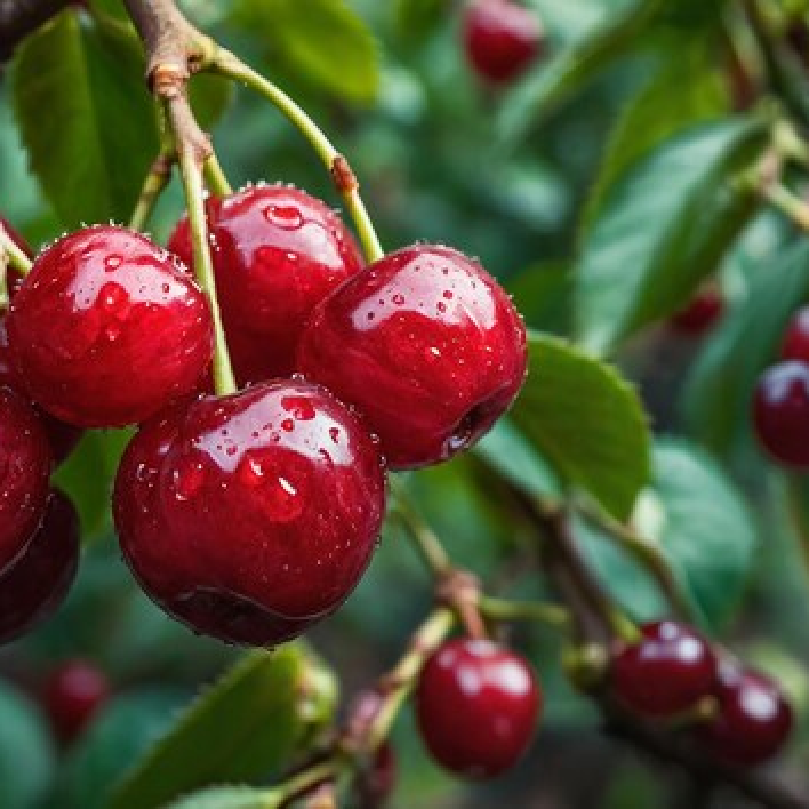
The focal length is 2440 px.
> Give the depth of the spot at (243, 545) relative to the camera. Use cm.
22.5 centimeters
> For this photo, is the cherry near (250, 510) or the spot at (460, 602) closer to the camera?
the cherry near (250, 510)
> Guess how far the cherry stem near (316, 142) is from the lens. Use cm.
24.6 centimeters
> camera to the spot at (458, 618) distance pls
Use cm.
35.9 centimeters
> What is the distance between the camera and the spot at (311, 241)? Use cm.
24.6 centimeters
